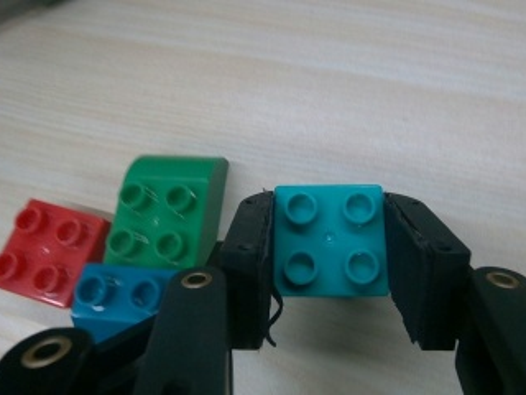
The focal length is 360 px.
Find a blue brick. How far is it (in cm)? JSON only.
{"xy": [119, 292], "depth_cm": 10.9}
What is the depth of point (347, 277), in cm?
9.4
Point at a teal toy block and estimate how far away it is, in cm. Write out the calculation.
Pixel: (329, 264)
Edges: (330, 186), (330, 295)
Size in pixels = 295 - 186 = 109 px
Actual size ≈ 3.1 cm
Distance = focal length * actual size / size in pixels = 360 * 3.1 / 109 = 10.2 cm
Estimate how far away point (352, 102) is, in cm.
15.3
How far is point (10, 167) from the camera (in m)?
0.16
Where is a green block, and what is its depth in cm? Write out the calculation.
Pixel: (161, 236)
Edges: (119, 203), (218, 219)
Size in pixels = sqrt((218 - 119)^2 + (219 - 203)^2) = 100 px
Actual size ≈ 3.4 cm
Distance = focal length * actual size / size in pixels = 360 * 3.4 / 100 = 12.2 cm
